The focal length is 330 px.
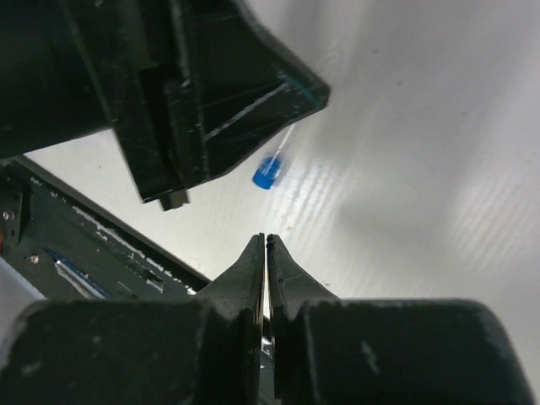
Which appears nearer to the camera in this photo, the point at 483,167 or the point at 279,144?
the point at 483,167

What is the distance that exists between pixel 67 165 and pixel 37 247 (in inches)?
4.00

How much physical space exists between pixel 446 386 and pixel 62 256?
36.0 centimetres

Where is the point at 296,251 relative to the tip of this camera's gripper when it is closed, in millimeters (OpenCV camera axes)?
(18, 12, 52)

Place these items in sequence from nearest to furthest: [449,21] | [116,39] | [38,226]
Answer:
[116,39] < [449,21] < [38,226]

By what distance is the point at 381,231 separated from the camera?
176mm

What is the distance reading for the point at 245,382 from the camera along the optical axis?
0.065 m

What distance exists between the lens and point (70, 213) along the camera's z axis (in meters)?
0.301

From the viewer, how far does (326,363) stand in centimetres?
3.1

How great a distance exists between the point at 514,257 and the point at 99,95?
177 mm

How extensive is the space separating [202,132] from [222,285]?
0.053 m

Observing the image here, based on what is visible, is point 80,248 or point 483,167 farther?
point 80,248

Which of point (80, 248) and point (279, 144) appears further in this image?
point (80, 248)

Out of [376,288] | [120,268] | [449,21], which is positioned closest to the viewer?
[449,21]

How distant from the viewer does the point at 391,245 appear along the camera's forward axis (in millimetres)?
175

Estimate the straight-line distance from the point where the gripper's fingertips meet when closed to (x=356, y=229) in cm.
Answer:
6.0

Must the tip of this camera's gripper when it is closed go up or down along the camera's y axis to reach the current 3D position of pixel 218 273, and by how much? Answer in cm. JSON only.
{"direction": "down", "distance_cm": 3.3}

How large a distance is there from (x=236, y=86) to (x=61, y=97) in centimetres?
5.9

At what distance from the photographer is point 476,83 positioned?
0.484ft

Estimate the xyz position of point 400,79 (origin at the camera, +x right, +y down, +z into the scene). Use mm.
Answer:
(64, -61, 162)

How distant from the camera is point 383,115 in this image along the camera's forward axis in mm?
168

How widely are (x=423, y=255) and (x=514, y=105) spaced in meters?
0.079

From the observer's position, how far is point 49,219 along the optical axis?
1.040ft

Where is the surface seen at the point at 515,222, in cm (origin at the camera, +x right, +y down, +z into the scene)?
(11.2, 0.9, 14.8)

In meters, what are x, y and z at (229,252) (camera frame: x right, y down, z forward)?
(-0.027, 0.034, 0.226)

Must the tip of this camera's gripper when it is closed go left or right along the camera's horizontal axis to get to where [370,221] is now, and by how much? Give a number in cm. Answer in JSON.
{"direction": "right", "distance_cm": 5.7}

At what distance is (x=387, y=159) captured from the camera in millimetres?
170
